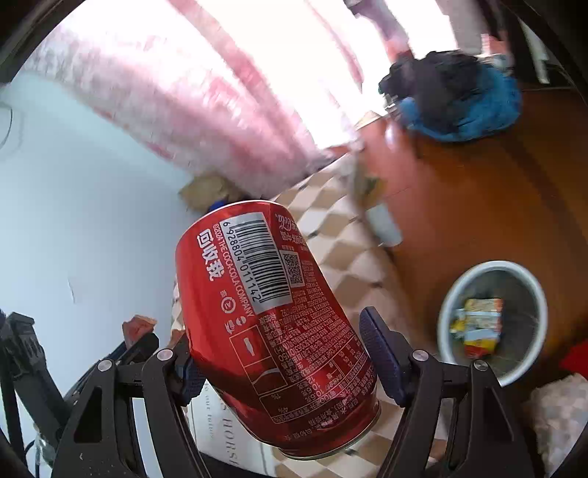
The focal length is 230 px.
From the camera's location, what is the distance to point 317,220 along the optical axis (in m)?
0.401

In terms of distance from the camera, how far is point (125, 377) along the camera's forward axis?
6.7 centimetres

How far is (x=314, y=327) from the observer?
0.086 meters

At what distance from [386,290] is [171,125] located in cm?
84.5

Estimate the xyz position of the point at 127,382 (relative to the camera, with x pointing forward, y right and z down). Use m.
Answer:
(0.063, -0.068, 0.055)

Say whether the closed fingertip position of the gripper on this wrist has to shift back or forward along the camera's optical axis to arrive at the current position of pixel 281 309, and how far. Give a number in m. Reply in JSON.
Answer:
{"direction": "back", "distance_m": 0.045}

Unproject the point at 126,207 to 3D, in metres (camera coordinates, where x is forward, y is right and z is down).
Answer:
(0.845, -0.776, -0.202)

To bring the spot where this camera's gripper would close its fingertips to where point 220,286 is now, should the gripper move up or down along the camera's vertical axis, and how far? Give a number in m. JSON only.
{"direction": "up", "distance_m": 0.022}

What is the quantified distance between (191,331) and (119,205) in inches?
42.05

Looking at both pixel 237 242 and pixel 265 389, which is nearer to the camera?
pixel 265 389

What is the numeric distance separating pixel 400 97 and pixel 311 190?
738mm

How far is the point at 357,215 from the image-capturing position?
38.3cm

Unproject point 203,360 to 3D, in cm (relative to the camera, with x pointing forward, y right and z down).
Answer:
(7.9, -3.6, 4.5)

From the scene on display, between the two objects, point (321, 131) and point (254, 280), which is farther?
point (321, 131)

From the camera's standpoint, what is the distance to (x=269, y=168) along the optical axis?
3.284ft

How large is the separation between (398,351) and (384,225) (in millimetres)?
623

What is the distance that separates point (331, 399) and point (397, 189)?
0.886 meters

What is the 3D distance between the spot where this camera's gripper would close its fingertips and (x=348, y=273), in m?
0.217

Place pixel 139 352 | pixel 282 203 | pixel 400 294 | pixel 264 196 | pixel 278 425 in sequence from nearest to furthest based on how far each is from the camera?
pixel 278 425
pixel 139 352
pixel 400 294
pixel 282 203
pixel 264 196

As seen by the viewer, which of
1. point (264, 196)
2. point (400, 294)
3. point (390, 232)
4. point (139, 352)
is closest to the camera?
point (139, 352)

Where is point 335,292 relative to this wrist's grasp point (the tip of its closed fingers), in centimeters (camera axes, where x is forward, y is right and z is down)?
(20.1, 6.4, 2.7)

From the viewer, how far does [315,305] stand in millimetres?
93

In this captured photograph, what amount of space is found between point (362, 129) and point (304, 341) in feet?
3.998

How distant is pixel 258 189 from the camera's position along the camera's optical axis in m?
1.027

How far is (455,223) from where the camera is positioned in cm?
62.3

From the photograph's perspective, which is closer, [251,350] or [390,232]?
[251,350]

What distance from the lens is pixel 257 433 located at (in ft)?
0.228
